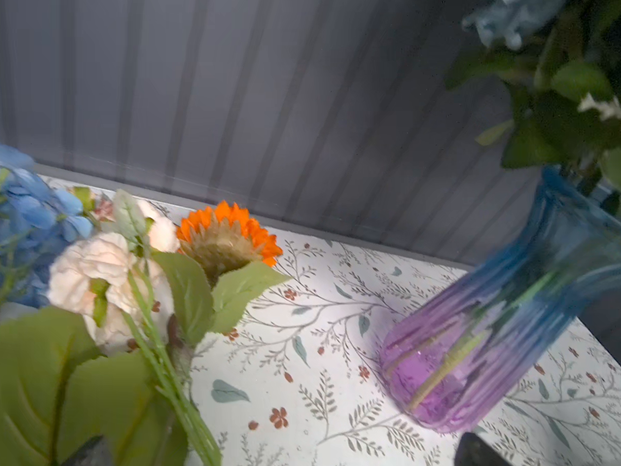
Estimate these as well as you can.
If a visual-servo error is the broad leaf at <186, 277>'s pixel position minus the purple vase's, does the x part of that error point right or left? left
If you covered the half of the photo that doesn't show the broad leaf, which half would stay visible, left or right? left
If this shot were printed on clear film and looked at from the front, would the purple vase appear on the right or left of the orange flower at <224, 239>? right
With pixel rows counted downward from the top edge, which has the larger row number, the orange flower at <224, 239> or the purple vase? the purple vase
